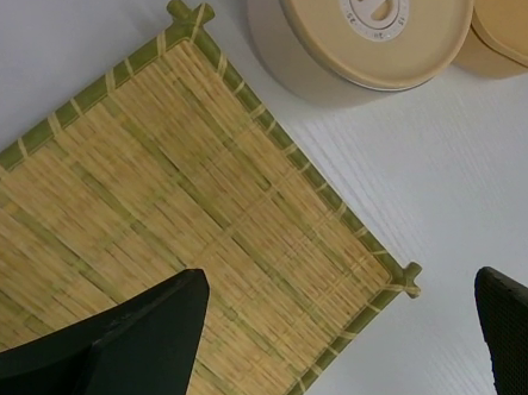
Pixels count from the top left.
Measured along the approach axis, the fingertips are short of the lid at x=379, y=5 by 6.3in.
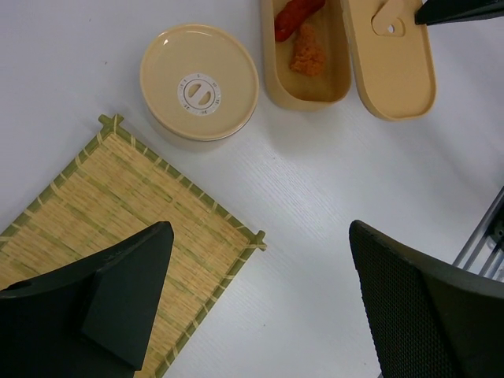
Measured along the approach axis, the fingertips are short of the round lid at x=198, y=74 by 7.8in.
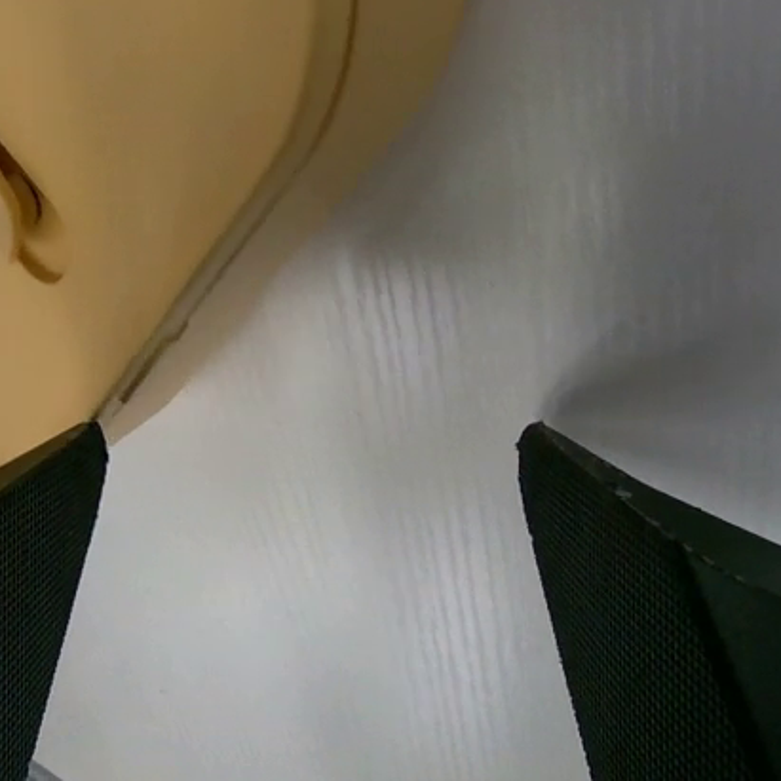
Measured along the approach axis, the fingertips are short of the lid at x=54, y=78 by 1.0in.
